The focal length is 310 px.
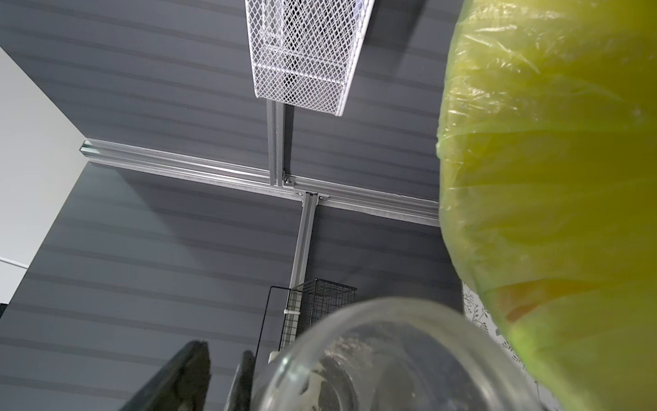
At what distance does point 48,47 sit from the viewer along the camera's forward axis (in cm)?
51.0

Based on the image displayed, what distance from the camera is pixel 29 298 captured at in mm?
639

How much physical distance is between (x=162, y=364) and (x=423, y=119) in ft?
2.149

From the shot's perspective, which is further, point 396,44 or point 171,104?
point 171,104

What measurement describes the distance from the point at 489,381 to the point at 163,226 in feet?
2.523

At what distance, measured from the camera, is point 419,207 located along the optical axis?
0.794 m

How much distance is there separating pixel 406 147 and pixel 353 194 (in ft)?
0.685

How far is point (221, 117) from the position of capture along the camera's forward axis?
61.3cm

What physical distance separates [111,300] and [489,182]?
0.741 m

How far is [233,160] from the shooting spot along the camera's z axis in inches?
29.38

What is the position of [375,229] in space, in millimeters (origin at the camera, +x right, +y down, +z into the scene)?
(120, 53, 785)

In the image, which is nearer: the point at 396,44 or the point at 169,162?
the point at 396,44

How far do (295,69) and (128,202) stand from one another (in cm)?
61.9

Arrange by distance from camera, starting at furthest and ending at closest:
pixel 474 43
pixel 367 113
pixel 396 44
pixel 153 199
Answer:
pixel 153 199, pixel 367 113, pixel 396 44, pixel 474 43

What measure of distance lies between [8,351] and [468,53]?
86.7cm

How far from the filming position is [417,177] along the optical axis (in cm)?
69.7

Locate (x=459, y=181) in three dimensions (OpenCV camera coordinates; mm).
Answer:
(85, -15, 197)

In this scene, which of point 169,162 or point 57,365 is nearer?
point 57,365

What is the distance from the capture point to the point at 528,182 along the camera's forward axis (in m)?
0.177

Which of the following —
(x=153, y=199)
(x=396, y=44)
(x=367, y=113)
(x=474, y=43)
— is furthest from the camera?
(x=153, y=199)

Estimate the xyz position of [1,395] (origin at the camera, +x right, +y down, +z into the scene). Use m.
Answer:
(-0.574, 0.309, 0.580)

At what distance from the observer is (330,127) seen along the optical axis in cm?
58.8

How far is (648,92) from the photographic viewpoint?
0.164 metres
